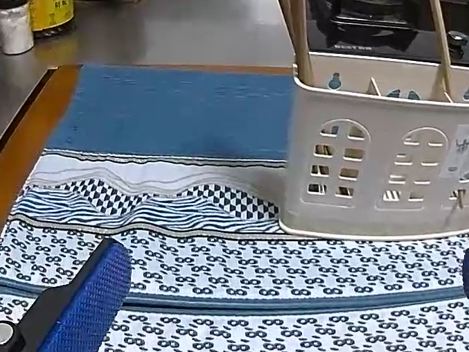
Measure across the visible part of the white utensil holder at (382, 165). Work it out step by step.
Actual span ≈ 15.3 cm
Edges: (391, 238), (409, 61)
Apparent span = √((409 − 391)² + (238 − 61)²) = 178 px
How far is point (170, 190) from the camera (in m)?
0.384
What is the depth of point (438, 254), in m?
0.351
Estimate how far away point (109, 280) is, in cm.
9.7
